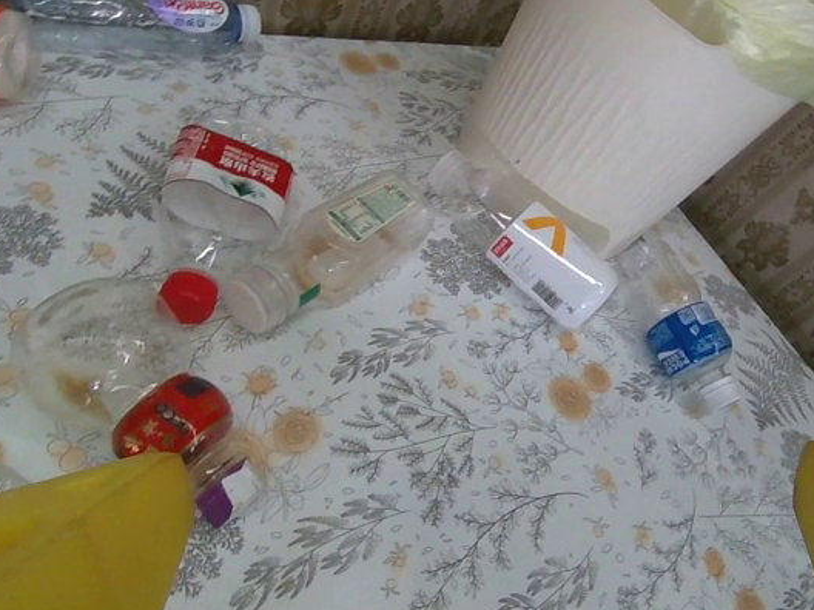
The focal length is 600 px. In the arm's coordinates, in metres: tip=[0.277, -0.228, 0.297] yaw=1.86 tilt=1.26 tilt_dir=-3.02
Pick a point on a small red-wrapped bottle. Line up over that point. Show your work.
Small red-wrapped bottle: pixel (170, 419)
Where the gripper would land: below the image
Offset right in the image ≈ -0.061 m
Offset up in the image ≈ 0.106 m
Image right, in the arm's axes = (cos(yaw), sin(yaw)) = (cos(1.86), sin(1.86)) = (-0.285, 0.958)
Image up, in the arm's axes = (-sin(yaw), cos(yaw)) = (-0.958, -0.285)
Move = offset right × image right + offset up × image up = -0.061 × (-0.285, 0.958) + 0.106 × (-0.958, -0.285) = (-0.084, -0.089) m
Target = tip + move = (0.277, -0.228) + (-0.084, -0.089) = (0.193, -0.317) m
Length of the move = √((-0.084)² + (-0.089)²) = 0.122 m
Lined up already (within 0.02 m)? 0.122 ≥ 0.02, so no
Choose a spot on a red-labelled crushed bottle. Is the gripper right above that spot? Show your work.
Red-labelled crushed bottle: pixel (225, 182)
Where the gripper would land: below the image
Offset right in the image ≈ -0.083 m
Offset up in the image ≈ 0.282 m
Image right, in the arm's axes = (cos(yaw), sin(yaw)) = (cos(1.86), sin(1.86)) = (-0.285, 0.958)
Image up, in the arm's axes = (-sin(yaw), cos(yaw)) = (-0.958, -0.285)
Move = offset right × image right + offset up × image up = -0.083 × (-0.285, 0.958) + 0.282 × (-0.958, -0.285) = (-0.247, -0.160) m
Target = tip + move = (0.277, -0.228) + (-0.247, -0.160) = (0.030, -0.388) m
Length of the move = √((-0.247)² + (-0.160)²) = 0.294 m
Lined up (within 0.02 m)? 0.294 ≥ 0.02, so no
